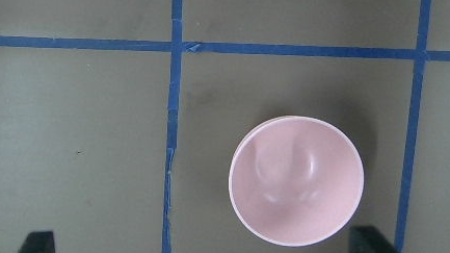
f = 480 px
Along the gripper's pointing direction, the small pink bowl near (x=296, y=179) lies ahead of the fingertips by 312 mm.
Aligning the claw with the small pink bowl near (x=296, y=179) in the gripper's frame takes 118 mm to the right and 87 mm down.
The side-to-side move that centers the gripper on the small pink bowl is 118 mm to the right.
